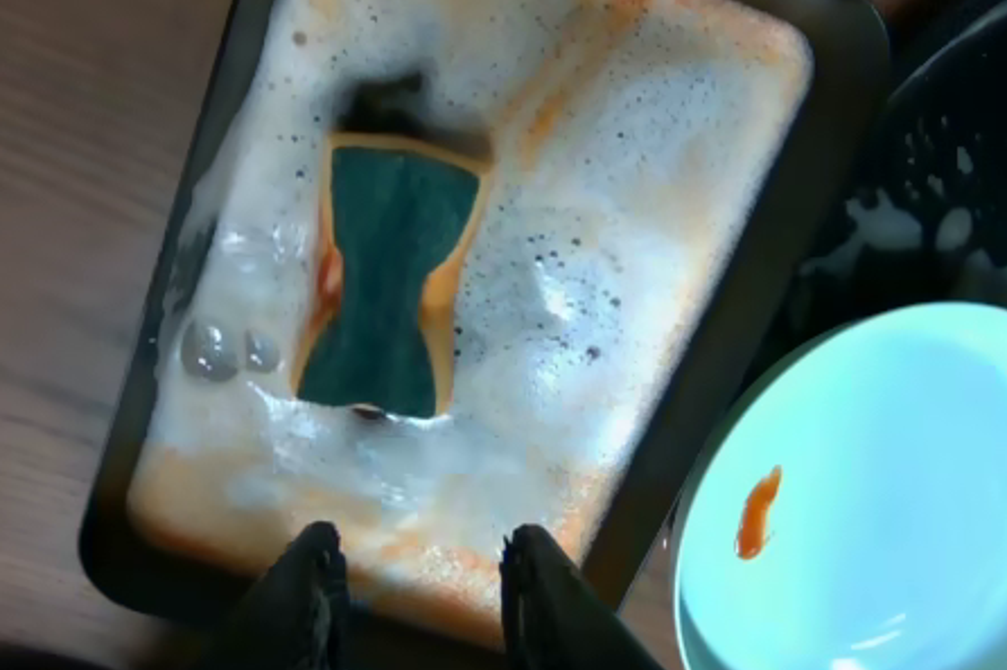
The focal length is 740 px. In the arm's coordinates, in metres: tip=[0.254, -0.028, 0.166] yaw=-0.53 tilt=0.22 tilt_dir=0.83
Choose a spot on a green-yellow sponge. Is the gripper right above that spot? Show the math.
Green-yellow sponge: at (382, 283)
Where the gripper would land: (398, 297)
Gap right in the picture ~ -0.005 m
Gap up in the picture ~ 0.005 m
Picture right, in the arm's axes = (cos(yaw), sin(yaw)) = (cos(-0.53), sin(-0.53)) = (0.863, -0.506)
Picture up, in the arm's axes = (-sin(yaw), cos(yaw)) = (0.506, 0.863)
Move = gap right * picture right + gap up * picture up = -0.005 * (0.863, -0.506) + 0.005 * (0.506, 0.863) = (-0.002, 0.007) m
Goal = tip + move = (0.254, -0.028) + (-0.002, 0.007) = (0.252, -0.021) m
Length of the move = sqrt((-0.002)**2 + 0.007**2) = 0.007 m
Lined up (within 0.02 m)? 0.007 < 0.02, so yes
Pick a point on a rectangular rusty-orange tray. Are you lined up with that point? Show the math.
Rectangular rusty-orange tray: at (644, 122)
Where the gripper would land: (398, 297)
Gap right in the picture ~ 0.084 m
Gap up in the picture ~ 0.057 m
Picture right, in the arm's axes = (cos(yaw), sin(yaw)) = (cos(-0.53), sin(-0.53)) = (0.863, -0.506)
Picture up, in the arm's axes = (-sin(yaw), cos(yaw)) = (0.506, 0.863)
Move = gap right * picture right + gap up * picture up = 0.084 * (0.863, -0.506) + 0.057 * (0.506, 0.863) = (0.101, 0.007) m
Goal = tip + move = (0.254, -0.028) + (0.101, 0.007) = (0.355, -0.021) m
Length of the move = sqrt(0.101**2 + 0.007**2) = 0.101 m
Lined up (within 0.02 m)? 0.101 >= 0.02, so no
